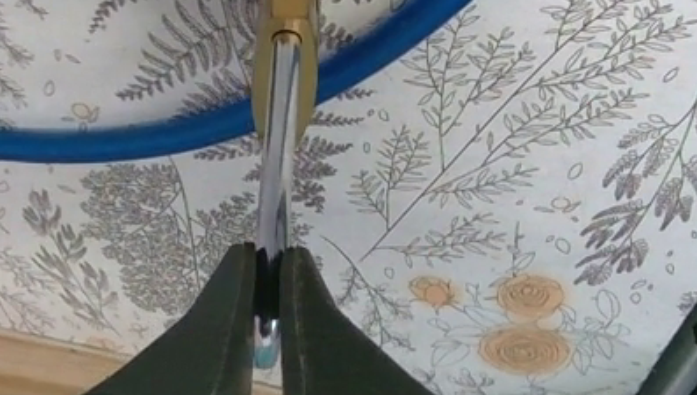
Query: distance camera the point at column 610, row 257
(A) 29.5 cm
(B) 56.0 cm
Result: (A) 29.5 cm
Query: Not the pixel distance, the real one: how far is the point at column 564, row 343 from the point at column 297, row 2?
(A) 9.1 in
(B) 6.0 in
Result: (A) 9.1 in
